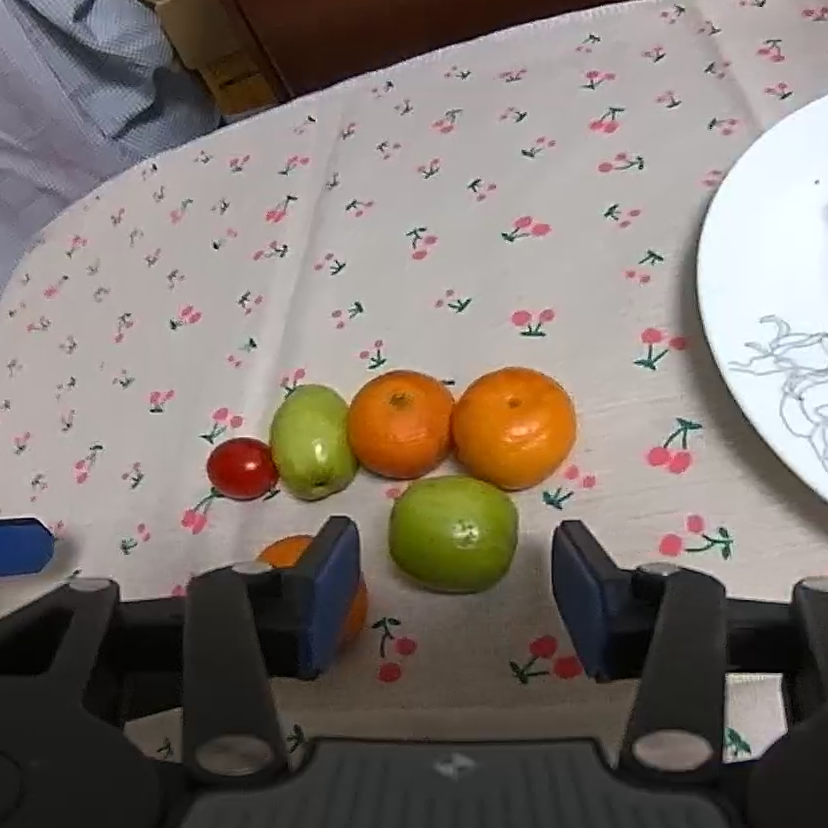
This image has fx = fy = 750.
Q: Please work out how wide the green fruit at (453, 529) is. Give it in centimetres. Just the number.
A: 3.1
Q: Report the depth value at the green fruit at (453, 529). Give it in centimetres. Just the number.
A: 17.4
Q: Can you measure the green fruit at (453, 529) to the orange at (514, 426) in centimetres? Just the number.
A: 3.2
